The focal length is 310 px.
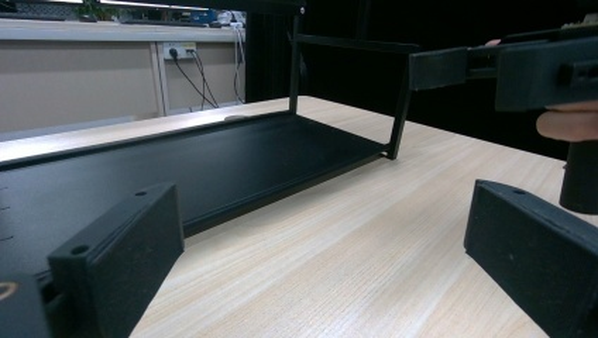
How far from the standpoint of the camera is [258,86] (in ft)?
4.765

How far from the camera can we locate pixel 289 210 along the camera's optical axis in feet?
0.908

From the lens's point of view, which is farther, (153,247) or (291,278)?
(291,278)

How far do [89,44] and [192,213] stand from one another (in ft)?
4.906

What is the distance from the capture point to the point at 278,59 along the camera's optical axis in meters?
1.353

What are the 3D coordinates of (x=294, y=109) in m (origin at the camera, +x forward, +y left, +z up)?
(0.524, 0.008, 0.103)

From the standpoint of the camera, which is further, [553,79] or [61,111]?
[61,111]

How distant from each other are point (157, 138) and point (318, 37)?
0.262m

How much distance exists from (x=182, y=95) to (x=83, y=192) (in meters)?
1.580

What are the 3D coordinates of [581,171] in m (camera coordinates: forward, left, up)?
(0.194, -0.181, -0.001)

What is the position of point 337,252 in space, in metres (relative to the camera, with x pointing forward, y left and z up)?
(0.228, -0.029, -0.062)

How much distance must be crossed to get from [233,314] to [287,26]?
4.381 feet

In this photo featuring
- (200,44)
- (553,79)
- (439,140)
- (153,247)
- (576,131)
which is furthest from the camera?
(200,44)

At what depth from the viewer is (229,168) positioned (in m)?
0.335

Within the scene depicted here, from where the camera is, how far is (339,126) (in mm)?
521

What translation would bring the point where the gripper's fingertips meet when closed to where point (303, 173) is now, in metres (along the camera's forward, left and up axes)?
(0.215, 0.004, 0.003)

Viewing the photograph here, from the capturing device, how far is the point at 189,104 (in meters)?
1.774

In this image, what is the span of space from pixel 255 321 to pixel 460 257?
15.9 cm

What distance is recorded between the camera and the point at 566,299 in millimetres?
64

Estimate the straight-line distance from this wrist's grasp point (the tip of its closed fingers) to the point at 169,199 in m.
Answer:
0.054

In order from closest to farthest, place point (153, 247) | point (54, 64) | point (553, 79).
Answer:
1. point (153, 247)
2. point (553, 79)
3. point (54, 64)

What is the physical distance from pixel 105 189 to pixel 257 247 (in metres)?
0.162

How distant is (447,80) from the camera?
0.717ft

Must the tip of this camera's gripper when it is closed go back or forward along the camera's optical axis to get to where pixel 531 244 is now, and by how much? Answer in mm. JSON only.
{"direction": "back", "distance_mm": 42}

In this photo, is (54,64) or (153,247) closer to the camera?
(153,247)

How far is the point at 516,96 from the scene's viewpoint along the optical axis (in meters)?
0.132

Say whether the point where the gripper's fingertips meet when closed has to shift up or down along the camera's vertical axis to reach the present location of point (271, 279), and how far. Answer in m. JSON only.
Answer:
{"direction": "down", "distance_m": 0.065}
